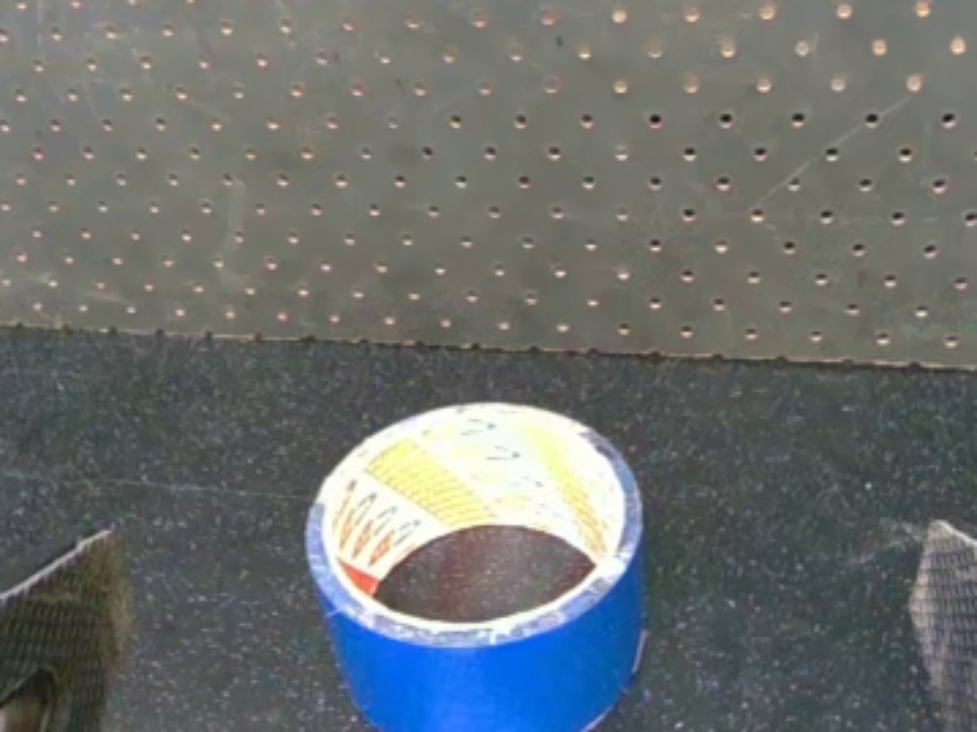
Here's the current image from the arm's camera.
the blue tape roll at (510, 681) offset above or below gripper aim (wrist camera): down: 11.4 centimeters
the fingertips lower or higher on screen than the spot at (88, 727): higher
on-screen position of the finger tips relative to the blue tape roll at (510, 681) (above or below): above
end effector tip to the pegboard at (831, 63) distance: 25.9 centimeters
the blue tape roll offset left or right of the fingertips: left: 0.4 centimeters
